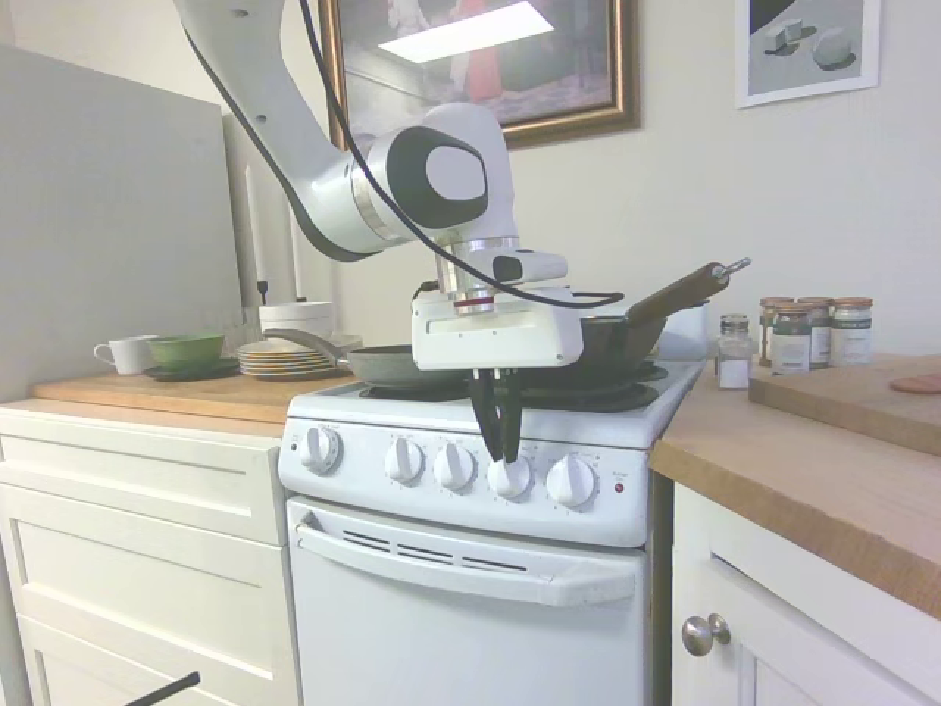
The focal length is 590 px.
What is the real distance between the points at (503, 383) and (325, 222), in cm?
22.7
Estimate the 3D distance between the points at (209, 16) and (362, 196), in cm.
16.2
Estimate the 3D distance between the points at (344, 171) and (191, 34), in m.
0.148
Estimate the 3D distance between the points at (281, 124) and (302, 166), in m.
0.039
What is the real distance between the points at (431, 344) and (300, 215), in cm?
18.6
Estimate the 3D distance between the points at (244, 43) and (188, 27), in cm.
4.2
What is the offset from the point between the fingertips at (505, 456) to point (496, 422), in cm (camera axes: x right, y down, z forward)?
-1.0, -3.7, -1.4
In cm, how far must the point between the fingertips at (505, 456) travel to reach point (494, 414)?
4.9
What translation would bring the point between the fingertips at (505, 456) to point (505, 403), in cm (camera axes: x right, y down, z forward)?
-0.1, -5.7, -2.5
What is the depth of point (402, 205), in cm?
47.3
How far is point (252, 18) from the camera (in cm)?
43.0
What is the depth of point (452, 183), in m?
0.489
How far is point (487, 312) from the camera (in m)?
0.575
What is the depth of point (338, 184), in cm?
51.0
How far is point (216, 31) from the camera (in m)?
0.431
